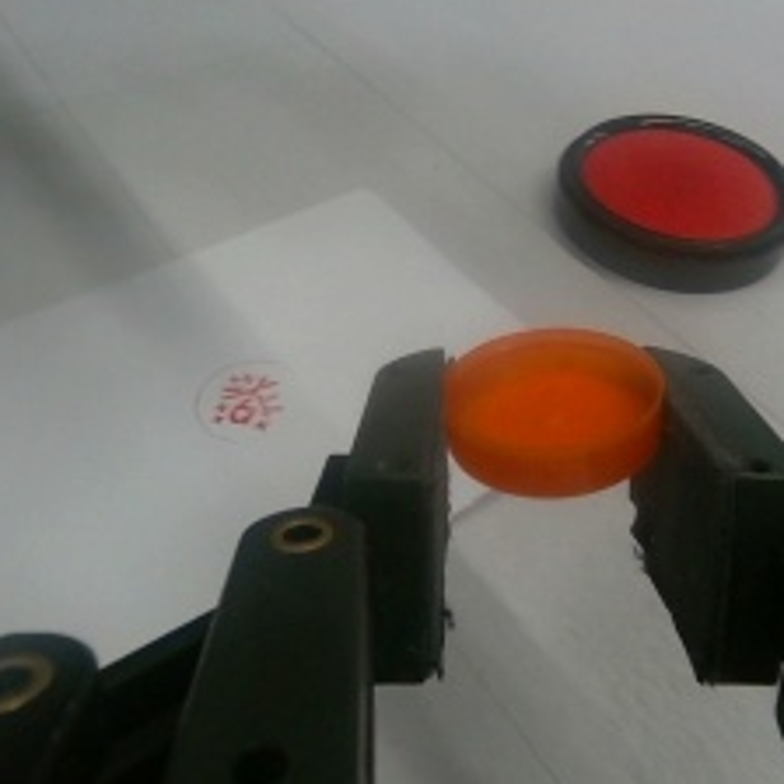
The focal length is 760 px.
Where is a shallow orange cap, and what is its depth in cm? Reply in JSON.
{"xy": [554, 393], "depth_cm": 8.5}
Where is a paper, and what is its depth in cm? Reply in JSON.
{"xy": [47, 467], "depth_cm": 15.6}
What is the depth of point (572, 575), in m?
0.147
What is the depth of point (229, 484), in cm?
15.5
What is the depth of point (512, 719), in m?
0.129
